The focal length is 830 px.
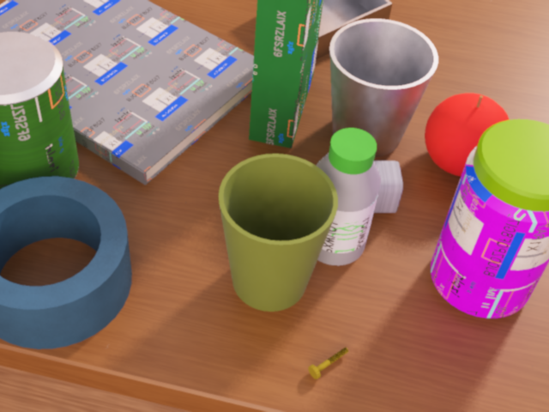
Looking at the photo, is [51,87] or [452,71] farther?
[452,71]

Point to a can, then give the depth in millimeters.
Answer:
(16, 108), 547 millimeters

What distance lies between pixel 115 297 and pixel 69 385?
2.769 ft

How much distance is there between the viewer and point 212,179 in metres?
0.652

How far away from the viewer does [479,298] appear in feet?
1.851

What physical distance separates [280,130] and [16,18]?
0.891 ft

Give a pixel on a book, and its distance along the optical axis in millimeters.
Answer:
(128, 74), 704 millimeters

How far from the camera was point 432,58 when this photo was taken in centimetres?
63.5

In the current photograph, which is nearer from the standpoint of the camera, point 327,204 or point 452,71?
point 327,204

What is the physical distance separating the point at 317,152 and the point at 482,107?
13.4 centimetres

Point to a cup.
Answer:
(279, 214)

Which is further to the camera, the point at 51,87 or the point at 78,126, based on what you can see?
the point at 78,126

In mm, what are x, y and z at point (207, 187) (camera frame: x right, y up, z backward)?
(-52, 14, -647)

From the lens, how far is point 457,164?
640mm

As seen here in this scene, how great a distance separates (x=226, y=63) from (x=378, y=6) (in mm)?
166

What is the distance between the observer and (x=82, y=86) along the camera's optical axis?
0.690 metres

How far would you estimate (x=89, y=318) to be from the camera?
53.9cm

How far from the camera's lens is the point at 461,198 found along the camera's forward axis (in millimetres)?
531

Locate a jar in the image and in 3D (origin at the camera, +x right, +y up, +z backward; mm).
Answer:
[508,216], at (139, -6, -501)

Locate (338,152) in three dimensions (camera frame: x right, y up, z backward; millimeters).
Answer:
(41, 35, -537)

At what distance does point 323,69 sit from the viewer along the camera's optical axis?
74.5 centimetres
